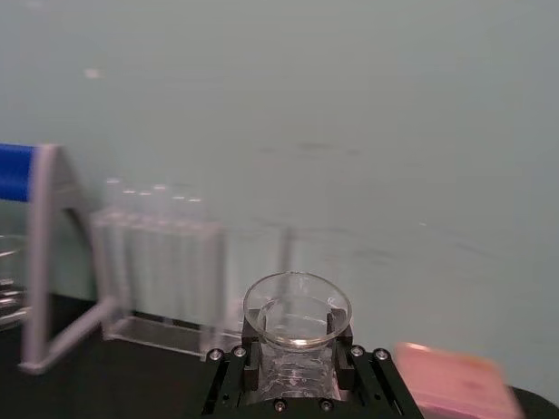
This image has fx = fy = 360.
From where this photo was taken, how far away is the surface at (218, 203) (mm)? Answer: 484
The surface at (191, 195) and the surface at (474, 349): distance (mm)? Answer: 422
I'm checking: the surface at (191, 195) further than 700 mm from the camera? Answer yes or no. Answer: no
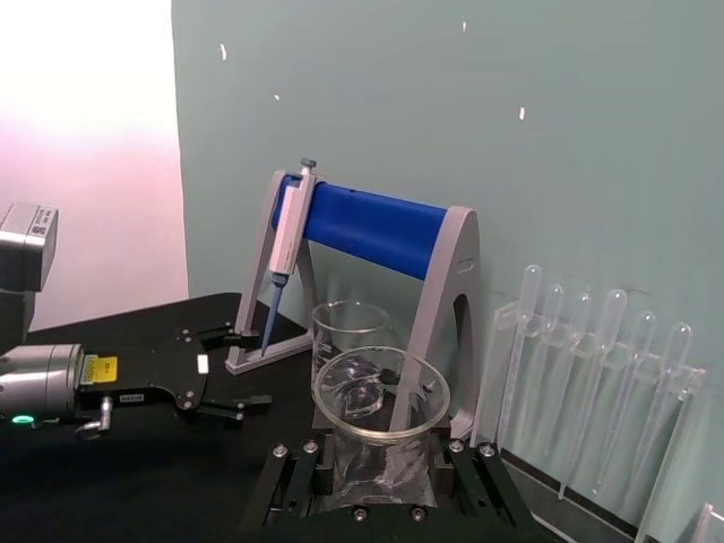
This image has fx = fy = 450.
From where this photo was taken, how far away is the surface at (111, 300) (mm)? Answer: 977
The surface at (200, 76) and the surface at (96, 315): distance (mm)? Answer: 556
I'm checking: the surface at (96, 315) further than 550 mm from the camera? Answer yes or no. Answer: yes
